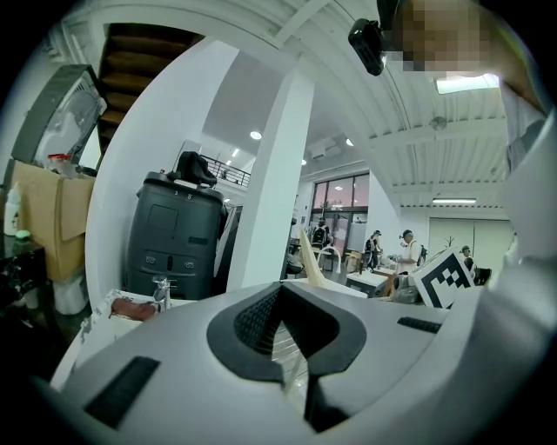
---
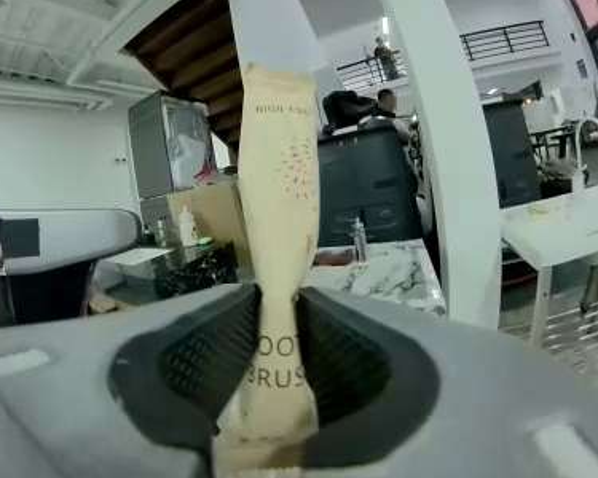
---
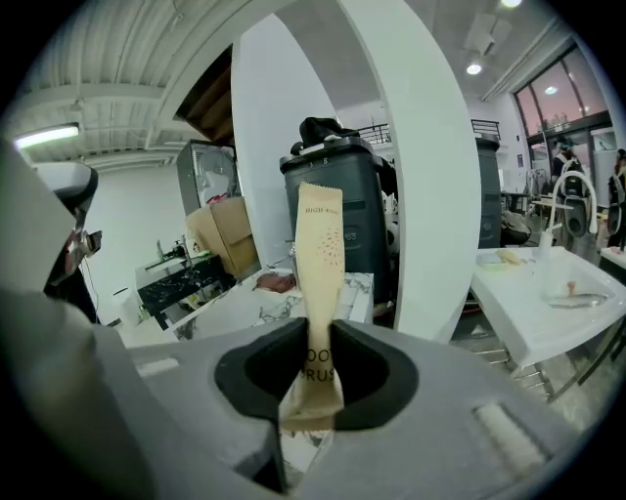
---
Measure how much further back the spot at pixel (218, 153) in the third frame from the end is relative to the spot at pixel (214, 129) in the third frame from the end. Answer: The extra depth of the spot at pixel (218, 153) in the third frame from the end over the spot at pixel (214, 129) in the third frame from the end is 2.7 feet.
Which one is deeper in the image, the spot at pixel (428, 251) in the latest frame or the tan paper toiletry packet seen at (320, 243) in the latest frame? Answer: Of the tan paper toiletry packet seen at (320, 243) in the latest frame and the spot at pixel (428, 251) in the latest frame, the more distant from the viewpoint is the spot at pixel (428, 251) in the latest frame.
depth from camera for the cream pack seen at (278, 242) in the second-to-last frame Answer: The distance between the lens and the cream pack seen at (278, 242) in the second-to-last frame is 0.4 feet.
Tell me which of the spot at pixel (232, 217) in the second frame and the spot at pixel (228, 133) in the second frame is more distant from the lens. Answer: Of the spot at pixel (232, 217) in the second frame and the spot at pixel (228, 133) in the second frame, the more distant from the viewpoint is the spot at pixel (228, 133) in the second frame.
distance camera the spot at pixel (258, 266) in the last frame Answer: In camera coordinates, the spot at pixel (258, 266) in the last frame has a depth of 3.4 feet.
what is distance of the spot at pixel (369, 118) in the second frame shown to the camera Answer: The distance between the lens and the spot at pixel (369, 118) in the second frame shown is 3.6 feet.
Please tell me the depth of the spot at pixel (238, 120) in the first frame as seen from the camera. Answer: The range from the camera to the spot at pixel (238, 120) in the first frame is 13.9 feet.
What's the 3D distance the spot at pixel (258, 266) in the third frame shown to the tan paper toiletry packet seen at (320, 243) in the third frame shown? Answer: The segment joining the spot at pixel (258, 266) in the third frame shown and the tan paper toiletry packet seen at (320, 243) in the third frame shown has a length of 3.3 feet.
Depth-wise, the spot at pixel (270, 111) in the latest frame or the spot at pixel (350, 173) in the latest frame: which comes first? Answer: Comparing the spot at pixel (270, 111) in the latest frame and the spot at pixel (350, 173) in the latest frame, the smaller distance from the camera belongs to the spot at pixel (350, 173) in the latest frame.
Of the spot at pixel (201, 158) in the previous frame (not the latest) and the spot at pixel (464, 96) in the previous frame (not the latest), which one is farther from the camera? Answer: Of the pair the spot at pixel (464, 96) in the previous frame (not the latest) and the spot at pixel (201, 158) in the previous frame (not the latest), the one farther out is the spot at pixel (201, 158) in the previous frame (not the latest).
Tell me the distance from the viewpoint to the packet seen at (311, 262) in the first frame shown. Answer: The camera sees the packet seen at (311, 262) in the first frame shown at a depth of 0.6 feet.
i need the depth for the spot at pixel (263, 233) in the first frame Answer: The camera sees the spot at pixel (263, 233) in the first frame at a depth of 2.0 feet.
